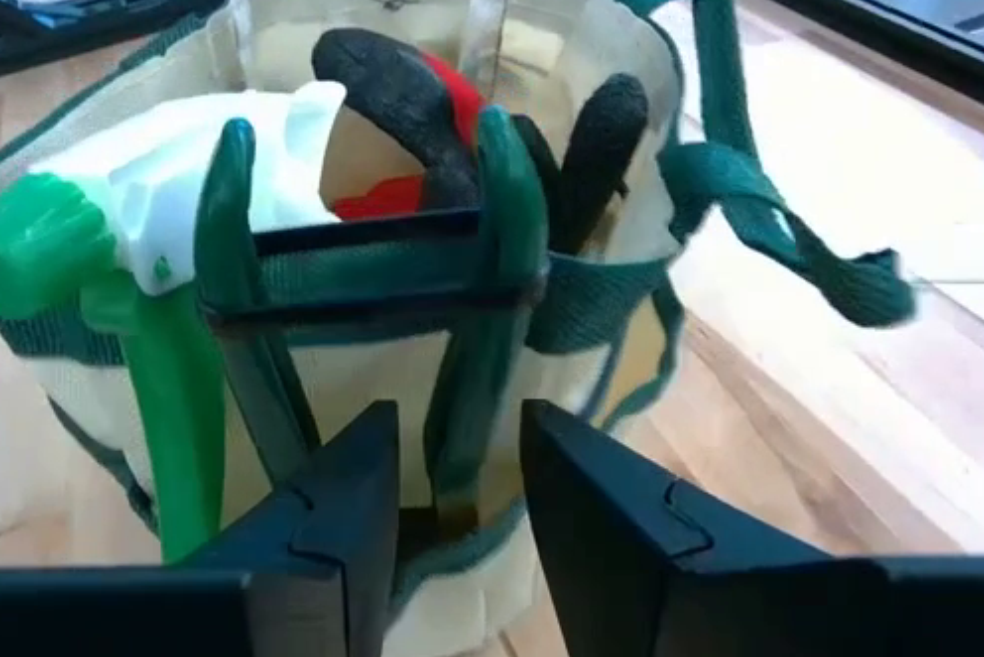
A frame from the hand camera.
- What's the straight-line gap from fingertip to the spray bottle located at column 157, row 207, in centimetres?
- 6.1 cm.
